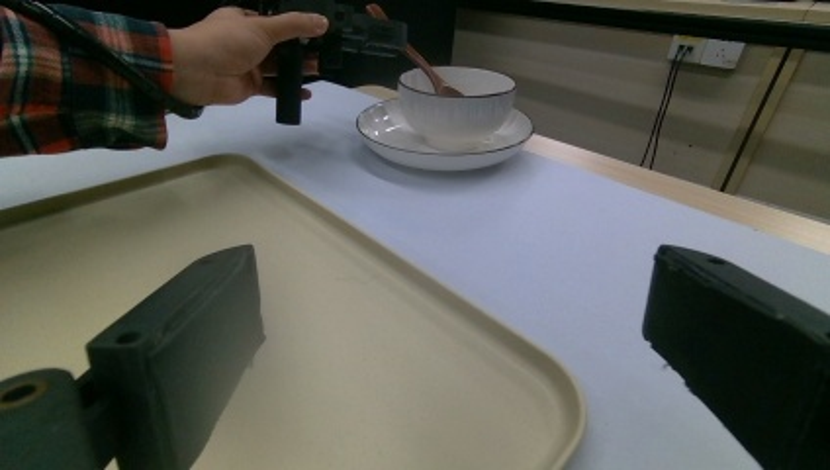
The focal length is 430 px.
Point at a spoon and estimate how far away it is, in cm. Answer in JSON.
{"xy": [437, 81], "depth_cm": 44.7}
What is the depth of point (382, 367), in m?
0.21
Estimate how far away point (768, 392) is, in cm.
6.6
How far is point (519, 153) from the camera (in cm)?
44.4
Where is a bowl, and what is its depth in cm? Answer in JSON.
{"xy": [457, 122], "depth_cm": 38.3}
